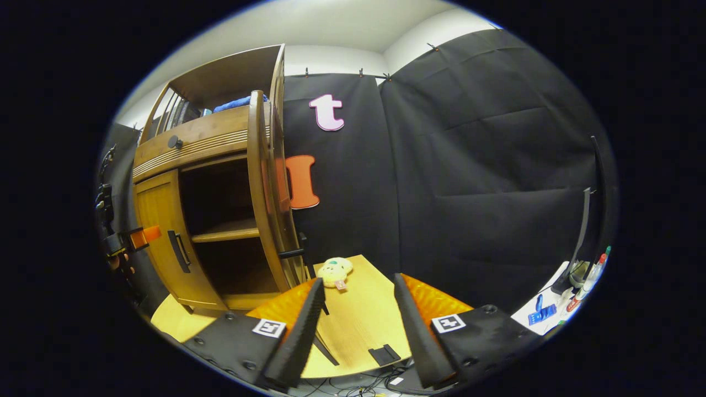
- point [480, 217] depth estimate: 0.671 m
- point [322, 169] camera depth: 1.068 m
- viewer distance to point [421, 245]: 1.045 m
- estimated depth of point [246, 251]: 0.815 m
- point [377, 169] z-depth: 1.160 m
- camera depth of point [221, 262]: 0.735 m
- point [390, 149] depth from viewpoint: 1.172 m
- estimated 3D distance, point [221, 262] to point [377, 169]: 1.187 m
